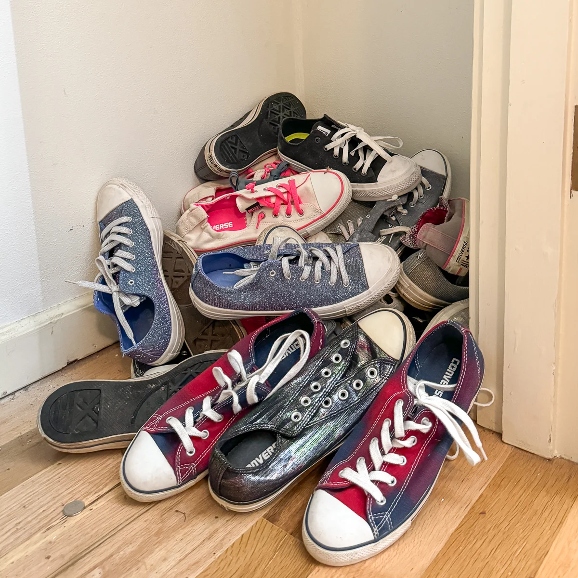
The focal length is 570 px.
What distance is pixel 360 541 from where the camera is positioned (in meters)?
0.71

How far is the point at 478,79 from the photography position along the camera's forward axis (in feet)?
2.53

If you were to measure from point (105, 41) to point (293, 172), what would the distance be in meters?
0.48

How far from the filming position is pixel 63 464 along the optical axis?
0.94 meters

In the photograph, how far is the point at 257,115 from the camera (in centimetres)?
136

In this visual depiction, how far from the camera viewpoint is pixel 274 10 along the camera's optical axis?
1.40 metres

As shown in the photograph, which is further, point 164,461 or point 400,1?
point 400,1

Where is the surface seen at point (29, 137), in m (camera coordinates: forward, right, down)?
(1.05, -0.48, -0.28)

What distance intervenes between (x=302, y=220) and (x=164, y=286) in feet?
1.06

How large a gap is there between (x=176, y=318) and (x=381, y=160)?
552mm

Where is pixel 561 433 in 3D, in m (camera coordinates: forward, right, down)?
(0.84, 0.41, 0.21)

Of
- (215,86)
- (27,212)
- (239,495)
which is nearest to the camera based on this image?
(239,495)

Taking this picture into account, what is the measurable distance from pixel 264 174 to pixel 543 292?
2.41 ft

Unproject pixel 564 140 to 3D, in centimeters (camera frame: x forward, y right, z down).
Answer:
(70, 34, -18)

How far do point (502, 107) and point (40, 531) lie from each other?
34.2 inches

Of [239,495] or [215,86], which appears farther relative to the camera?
[215,86]

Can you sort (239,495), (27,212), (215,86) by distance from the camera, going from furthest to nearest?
(215,86)
(27,212)
(239,495)

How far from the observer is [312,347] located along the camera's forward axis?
2.99ft

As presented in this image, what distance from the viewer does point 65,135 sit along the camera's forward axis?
1100 mm

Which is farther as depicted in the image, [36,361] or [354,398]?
[36,361]

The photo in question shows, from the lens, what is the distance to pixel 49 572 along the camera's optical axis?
744mm

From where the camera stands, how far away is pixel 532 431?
853mm

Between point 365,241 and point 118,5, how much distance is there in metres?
0.69
